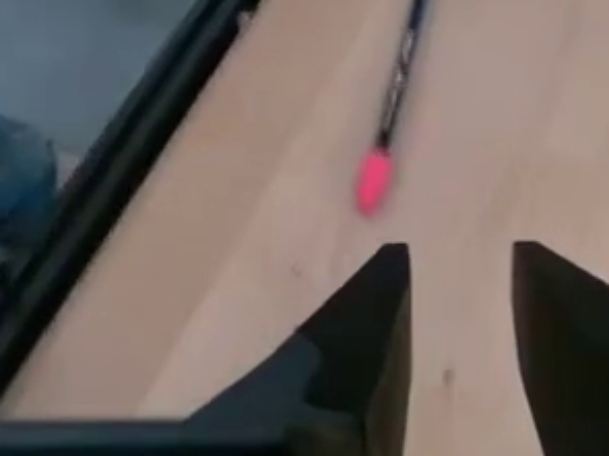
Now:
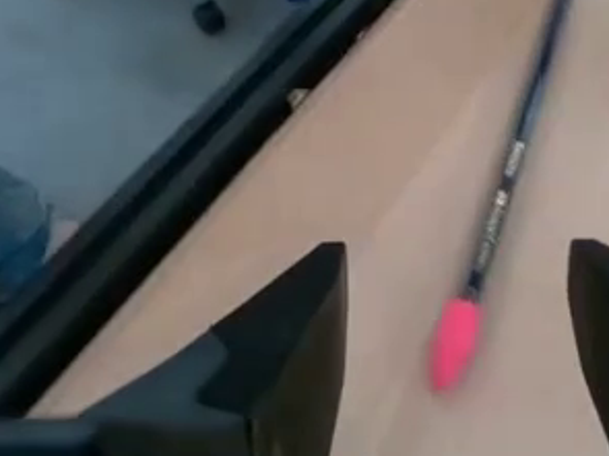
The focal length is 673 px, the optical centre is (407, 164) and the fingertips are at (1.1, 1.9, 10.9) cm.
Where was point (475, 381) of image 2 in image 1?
[392, 206]
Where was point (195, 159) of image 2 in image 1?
[171, 80]
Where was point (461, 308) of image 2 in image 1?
[376, 159]
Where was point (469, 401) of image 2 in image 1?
[389, 220]
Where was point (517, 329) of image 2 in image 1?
[419, 168]
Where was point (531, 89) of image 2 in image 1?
out of view
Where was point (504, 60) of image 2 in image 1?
out of view
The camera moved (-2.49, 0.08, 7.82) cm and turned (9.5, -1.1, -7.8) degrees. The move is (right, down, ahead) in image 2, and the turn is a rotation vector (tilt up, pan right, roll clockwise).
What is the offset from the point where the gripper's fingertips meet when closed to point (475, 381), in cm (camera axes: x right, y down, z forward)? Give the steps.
Match in image 1: (392, 206)
Lens distortion: small
Corrected for the turn = (392, 206) rotated by (-9.5, 1.1, 7.8) degrees = (391, 318)
Disparity in x = 391 - 475 = -84 px
Pixels from centre = 391 - 407 = -16 px
Depth = (focal length * move right - pixels from centre * move ahead) / disparity = (673 * (-2.49) - (-16) * 7.82) / (-84) = (-1675.77 - (-125.12)) / (-84) = -1550.65 / (-84) = 18.5 cm
Right of the camera = (x - centre x) * depth / focal length = (475 - 407) * 18.5 / 673 = 1.9 cm
Down from the camera = (y - centre y) * depth / focal length = (381 - 164) * 18.5 / 673 = 6.0 cm
Offset = (right, down, depth) - fingertips = (1.9, 6.0, 18.5) - (1.1, 1.9, 10.9) = (0.8, 4.1, 7.6) cm
If I closed now, would that point be between the fingertips? no
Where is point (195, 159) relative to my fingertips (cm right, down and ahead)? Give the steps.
Match in image 1: (171, 80)
Lens distortion: small
Corrected for the turn = (171, 80) rotated by (-9.5, 1.1, 7.8) degrees = (194, 162)
Disparity in y = 162 - 159 = 3 px, too small to triangulate
Depth ~ 22.2 cm
Right of the camera = (x - centre x) * depth / focal length = (195 - 407) * 22.2 / 673 = -7.0 cm
Down from the camera = (y - centre y) * depth / focal length = (159 - 164) * 22.2 / 673 = -0.2 cm
Offset = (right, down, depth) - fingertips = (-7.0, -0.2, 22.2) - (1.1, 1.9, 10.9) = (-8.1, -2.1, 11.3) cm
If I closed now, would that point be between the fingertips? no
